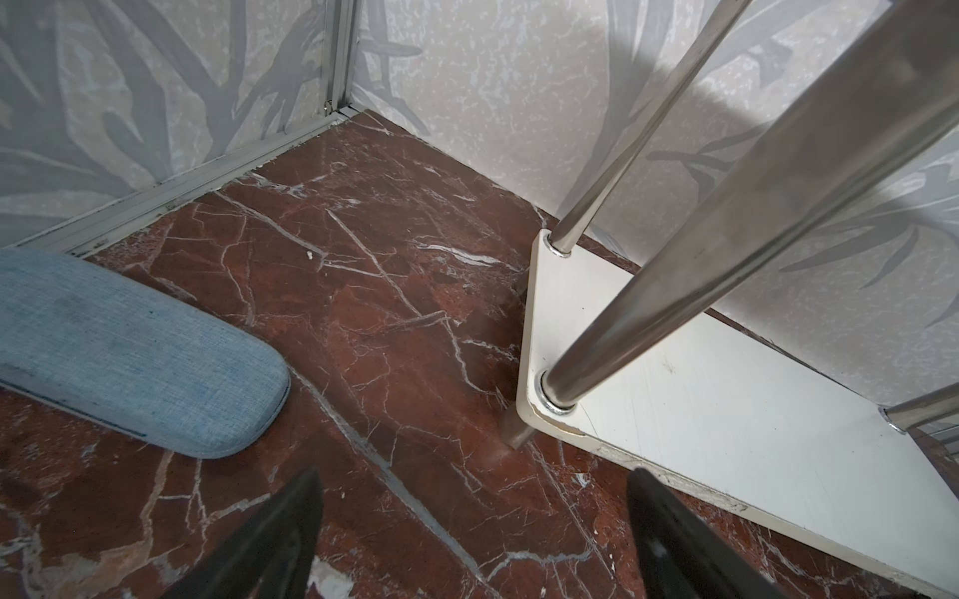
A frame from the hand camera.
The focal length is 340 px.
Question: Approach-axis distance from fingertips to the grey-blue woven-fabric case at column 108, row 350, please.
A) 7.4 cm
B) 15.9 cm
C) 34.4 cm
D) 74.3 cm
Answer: A

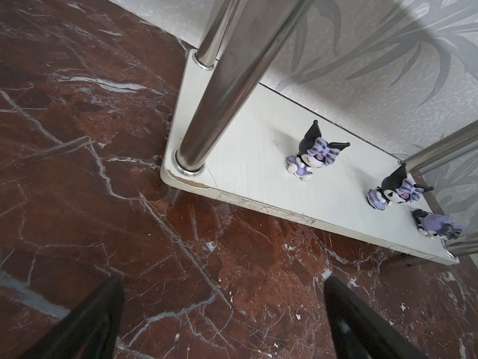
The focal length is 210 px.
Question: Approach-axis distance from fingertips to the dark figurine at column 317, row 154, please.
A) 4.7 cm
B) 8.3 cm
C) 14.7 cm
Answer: C

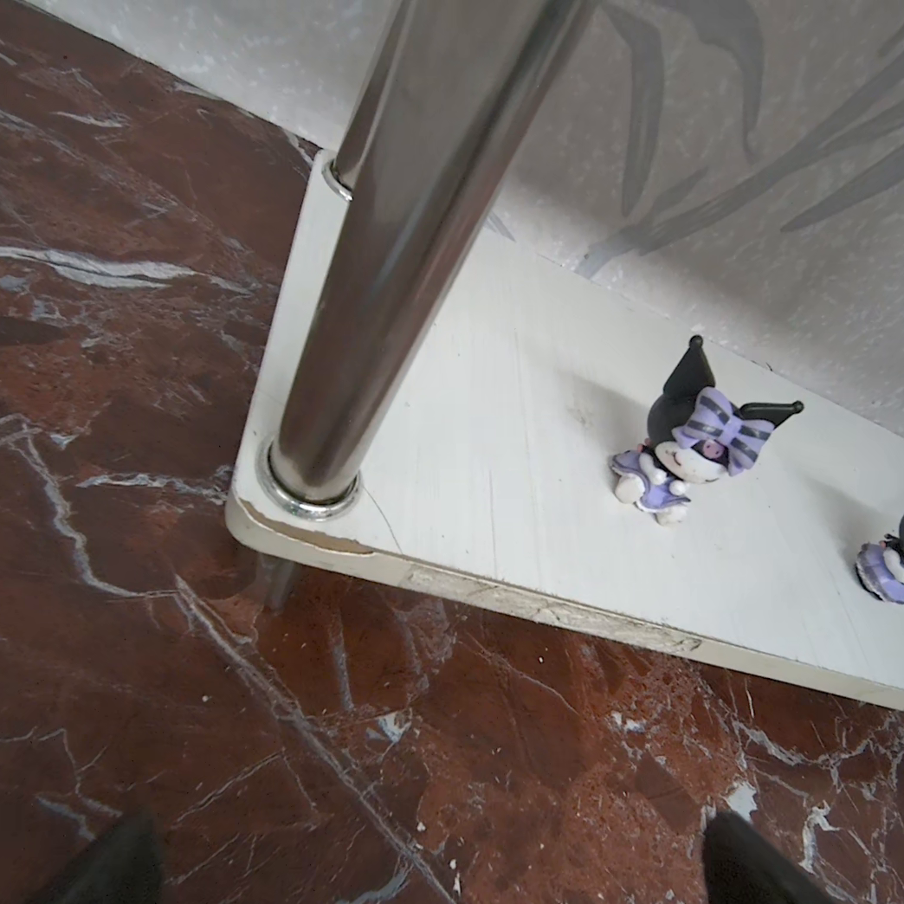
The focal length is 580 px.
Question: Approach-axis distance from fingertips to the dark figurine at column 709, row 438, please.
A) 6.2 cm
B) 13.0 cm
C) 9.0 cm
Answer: B

